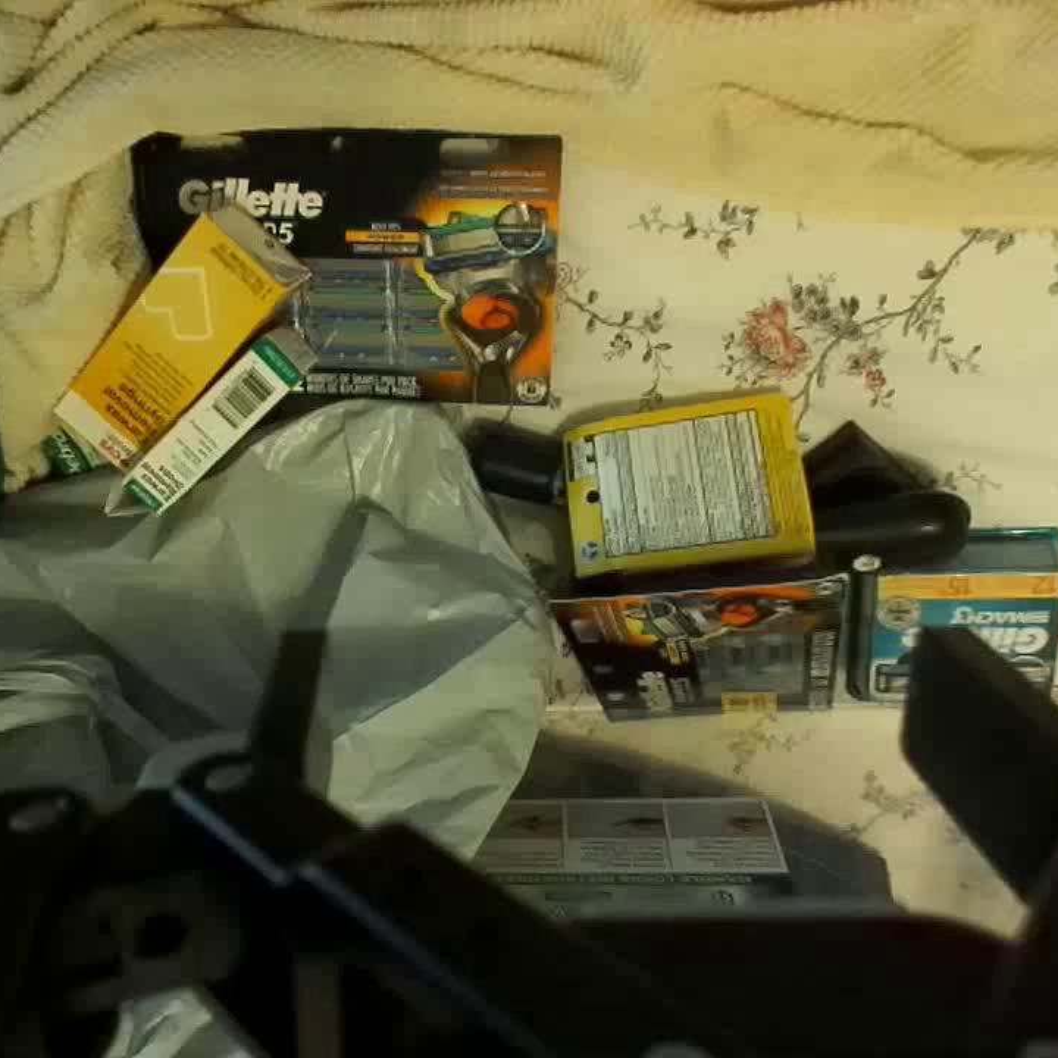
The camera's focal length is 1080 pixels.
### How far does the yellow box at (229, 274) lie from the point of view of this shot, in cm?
Along the camera's viewing axis, the yellow box at (229, 274) is 47.5cm out.

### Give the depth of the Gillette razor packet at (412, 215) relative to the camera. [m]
Looking through the camera, the Gillette razor packet at (412, 215) is about 0.500m away.

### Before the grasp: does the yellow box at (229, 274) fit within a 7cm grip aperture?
Yes

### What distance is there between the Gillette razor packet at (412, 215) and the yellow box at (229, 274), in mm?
The segment joining the Gillette razor packet at (412, 215) and the yellow box at (229, 274) has a length of 90mm.

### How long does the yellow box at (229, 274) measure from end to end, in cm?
At its longest, the yellow box at (229, 274) measures roughly 13.4cm.

